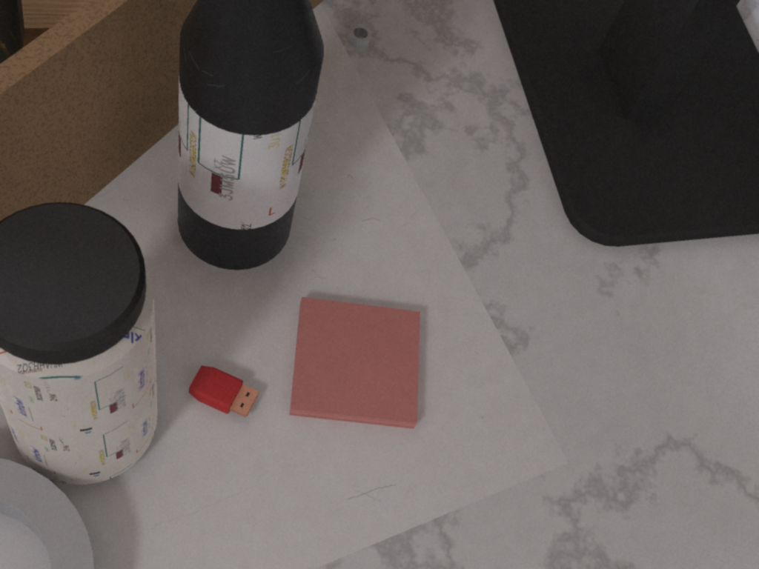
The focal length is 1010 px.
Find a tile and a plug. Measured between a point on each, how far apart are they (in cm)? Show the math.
Tile: at (356, 364), depth ≈ 50.3 cm
Plug: at (222, 391), depth ≈ 48.1 cm
Difference across the image ≈ 6.4 cm
Depth difference = 50.3 - 48.1 = 2.2 cm
Straight-line distance = √(difference across the image² + depth difference²) = √(6.4² + 2.2²) = 6.8 cm
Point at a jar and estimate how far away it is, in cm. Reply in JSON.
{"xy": [75, 342], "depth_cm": 33.9}
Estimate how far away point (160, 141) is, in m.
0.556
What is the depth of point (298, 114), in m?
0.429
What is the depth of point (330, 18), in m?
0.623
